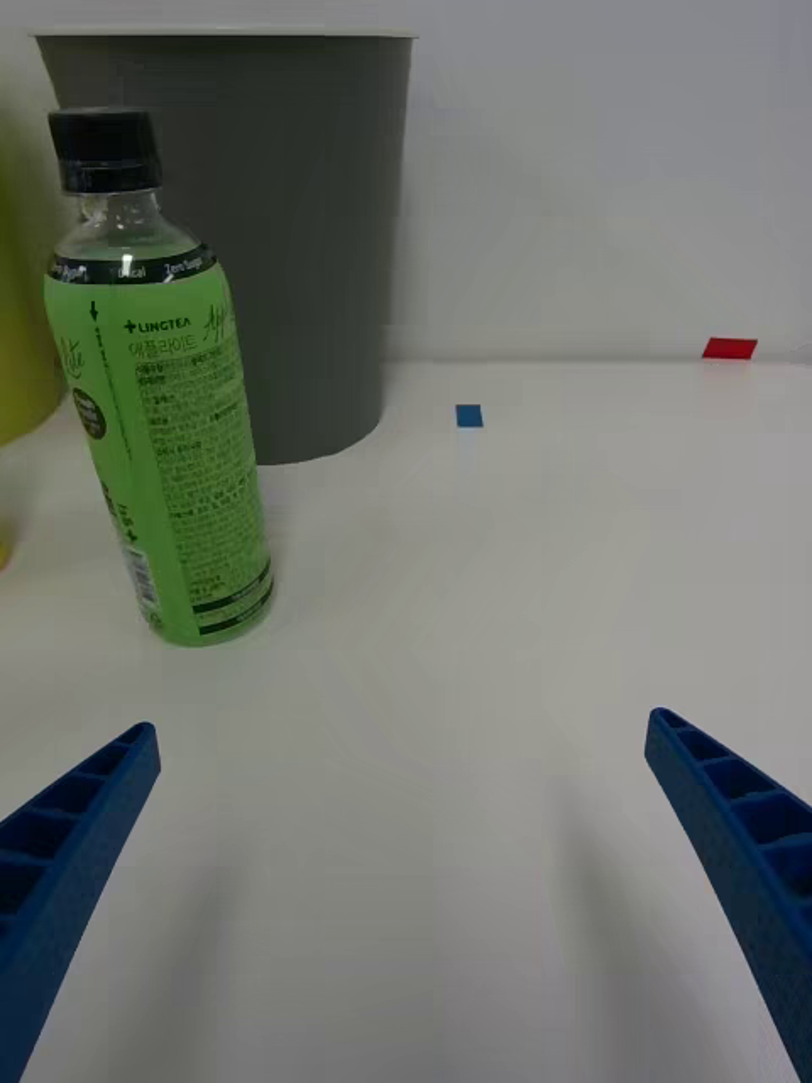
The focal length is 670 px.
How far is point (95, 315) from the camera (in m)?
0.21
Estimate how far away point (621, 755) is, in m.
0.26
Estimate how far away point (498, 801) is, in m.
0.24
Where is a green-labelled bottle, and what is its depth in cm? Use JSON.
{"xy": [156, 381], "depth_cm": 22.8}
